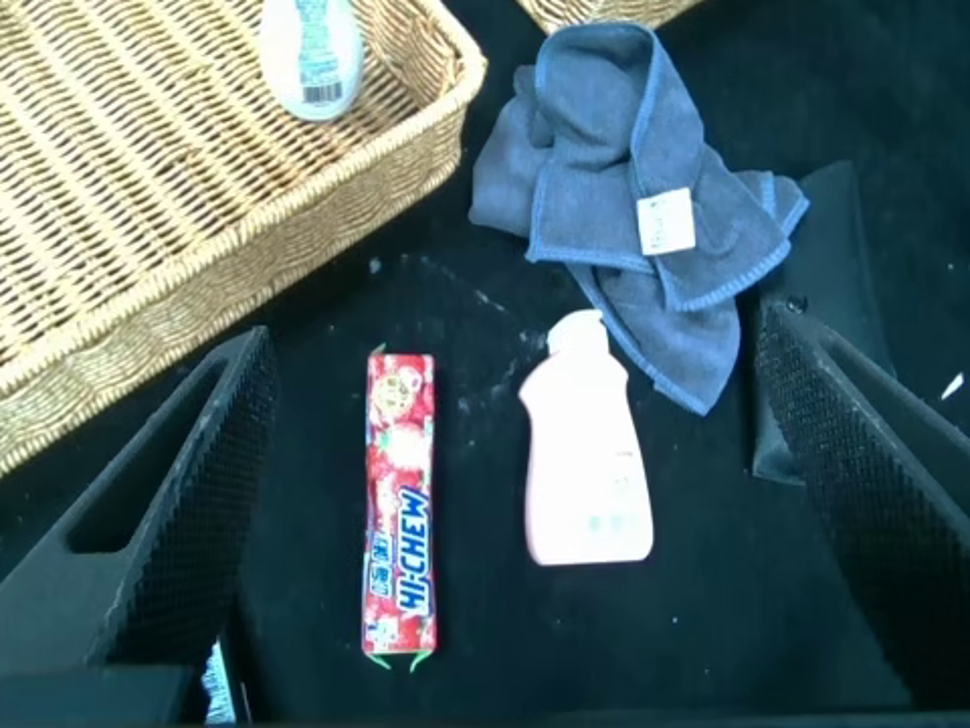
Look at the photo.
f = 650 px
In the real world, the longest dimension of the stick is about 12.5 cm.
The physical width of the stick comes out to 2.7 cm.
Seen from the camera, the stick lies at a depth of 27.5 cm.
